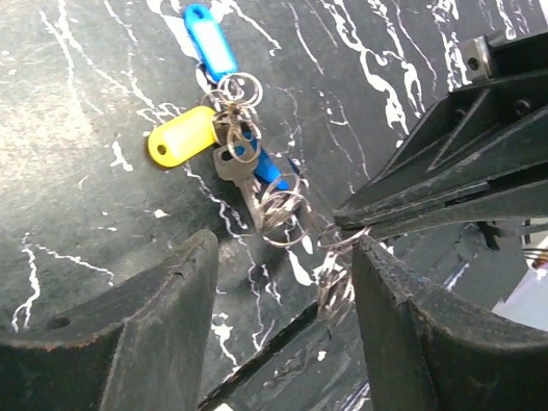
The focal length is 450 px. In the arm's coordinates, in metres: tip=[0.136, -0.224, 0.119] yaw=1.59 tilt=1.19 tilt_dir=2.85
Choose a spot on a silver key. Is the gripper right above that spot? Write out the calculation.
Silver key: pixel (235, 171)
Spot straight below the gripper: (158, 256)
Error right in the picture: about 0.033 m
Error up in the picture: about 0.046 m
Picture right, in the arm's axes = (cos(yaw), sin(yaw)) = (cos(1.59), sin(1.59)) = (-0.019, 1.000)
Picture up, in the arm's axes = (-sin(yaw), cos(yaw)) = (-1.000, -0.019)
Move = error right * picture right + error up * picture up = 0.033 * (-0.019, 1.000) + 0.046 * (-1.000, -0.019) = (-0.047, 0.032) m
Target = tip + move = (0.136, -0.224) + (-0.047, 0.032) = (0.089, -0.192) m
Distance to move = sqrt((-0.047)^2 + 0.032^2) = 0.057 m
Lined up (within 0.02 m)? 0.057 >= 0.02, so no
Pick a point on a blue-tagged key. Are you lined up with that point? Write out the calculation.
Blue-tagged key: pixel (205, 30)
Spot straight below the gripper: (158, 256)
Error right in the picture: about 0.020 m
Error up in the picture: about 0.134 m
Picture right, in the arm's axes = (cos(yaw), sin(yaw)) = (cos(1.59), sin(1.59)) = (-0.019, 1.000)
Picture up, in the arm's axes = (-sin(yaw), cos(yaw)) = (-1.000, -0.019)
Move = error right * picture right + error up * picture up = 0.020 * (-0.019, 1.000) + 0.134 * (-1.000, -0.019) = (-0.134, 0.017) m
Target = tip + move = (0.136, -0.224) + (-0.134, 0.017) = (0.002, -0.207) m
Distance to move = sqrt((-0.134)^2 + 0.017^2) = 0.135 m
Lined up (within 0.02 m)? 0.135 >= 0.02, so no
